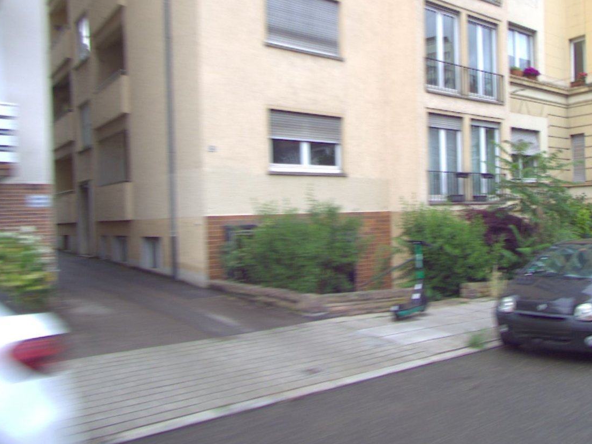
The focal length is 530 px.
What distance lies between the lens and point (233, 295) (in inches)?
406

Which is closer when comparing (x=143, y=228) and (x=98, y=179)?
(x=143, y=228)

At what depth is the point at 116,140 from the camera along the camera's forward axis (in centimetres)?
1756

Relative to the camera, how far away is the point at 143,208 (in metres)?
14.1

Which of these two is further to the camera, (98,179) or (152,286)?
(98,179)

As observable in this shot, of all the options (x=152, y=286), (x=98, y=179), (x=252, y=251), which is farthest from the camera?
(x=98, y=179)

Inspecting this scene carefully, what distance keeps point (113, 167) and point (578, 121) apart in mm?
16719

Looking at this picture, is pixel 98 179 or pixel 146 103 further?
pixel 98 179

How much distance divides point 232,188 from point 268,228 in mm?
2488

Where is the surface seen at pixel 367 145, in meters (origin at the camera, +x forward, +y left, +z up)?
(13.82, -1.87, 1.93)

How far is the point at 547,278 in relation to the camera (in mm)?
6631

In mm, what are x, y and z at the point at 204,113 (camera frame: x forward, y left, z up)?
(11283, 1909, 2204)

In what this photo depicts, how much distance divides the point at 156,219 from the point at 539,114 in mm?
13541

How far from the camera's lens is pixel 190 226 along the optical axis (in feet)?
39.0

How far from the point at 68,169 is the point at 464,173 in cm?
1614

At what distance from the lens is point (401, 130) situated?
13.9 meters

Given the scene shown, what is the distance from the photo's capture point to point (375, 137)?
14.0 meters

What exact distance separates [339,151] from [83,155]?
382 inches

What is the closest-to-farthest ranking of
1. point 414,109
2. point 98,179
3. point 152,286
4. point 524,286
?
point 524,286
point 152,286
point 414,109
point 98,179

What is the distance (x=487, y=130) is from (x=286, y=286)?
9.51 meters

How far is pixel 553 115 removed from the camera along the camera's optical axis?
62.2 feet

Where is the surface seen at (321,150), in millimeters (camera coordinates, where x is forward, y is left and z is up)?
(16034, -786, 2079)

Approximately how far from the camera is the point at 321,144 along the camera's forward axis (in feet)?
52.9
